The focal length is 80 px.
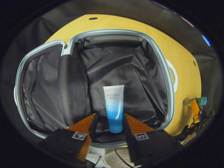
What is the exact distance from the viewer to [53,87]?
0.421 feet

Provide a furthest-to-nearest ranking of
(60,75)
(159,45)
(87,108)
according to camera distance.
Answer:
(159,45)
(87,108)
(60,75)

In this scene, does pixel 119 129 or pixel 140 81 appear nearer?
pixel 119 129

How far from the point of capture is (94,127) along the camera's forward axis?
0.101 metres

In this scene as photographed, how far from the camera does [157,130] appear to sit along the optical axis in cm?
6.3

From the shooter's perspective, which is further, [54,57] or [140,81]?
[140,81]

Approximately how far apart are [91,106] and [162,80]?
19.9 cm

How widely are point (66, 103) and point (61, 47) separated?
0.160m

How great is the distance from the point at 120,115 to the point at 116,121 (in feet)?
0.064

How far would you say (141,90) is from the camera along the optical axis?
7.91 inches

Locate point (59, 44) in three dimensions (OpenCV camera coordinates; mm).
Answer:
(-144, -125, 139)

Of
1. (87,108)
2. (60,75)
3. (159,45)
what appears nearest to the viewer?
(60,75)

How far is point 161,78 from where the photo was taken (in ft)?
0.542

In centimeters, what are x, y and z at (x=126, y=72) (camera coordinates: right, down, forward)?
(4.0, -3.7, 20.3)

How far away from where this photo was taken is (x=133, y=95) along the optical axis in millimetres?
196

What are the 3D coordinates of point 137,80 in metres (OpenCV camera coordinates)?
(0.073, -0.013, 0.204)

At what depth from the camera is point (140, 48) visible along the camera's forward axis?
0.695 ft

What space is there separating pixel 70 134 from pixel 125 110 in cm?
15.6

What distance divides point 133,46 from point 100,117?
10.30 inches

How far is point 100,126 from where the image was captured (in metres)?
0.166

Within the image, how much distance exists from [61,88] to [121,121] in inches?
5.73

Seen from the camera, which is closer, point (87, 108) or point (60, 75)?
point (60, 75)

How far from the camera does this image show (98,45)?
191 mm
